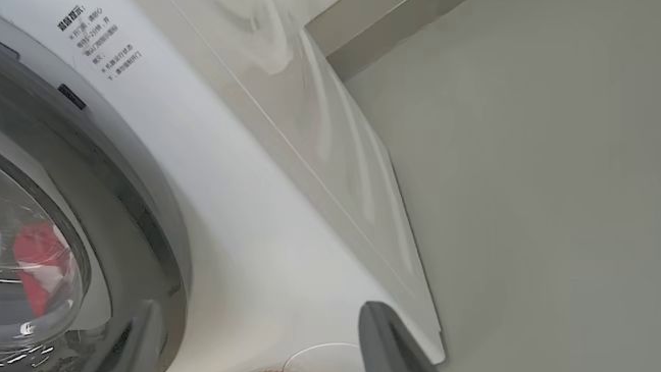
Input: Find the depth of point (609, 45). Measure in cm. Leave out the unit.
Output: 83.2
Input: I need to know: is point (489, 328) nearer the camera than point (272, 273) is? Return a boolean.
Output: false
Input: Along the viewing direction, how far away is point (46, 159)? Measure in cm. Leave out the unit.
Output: 31.0
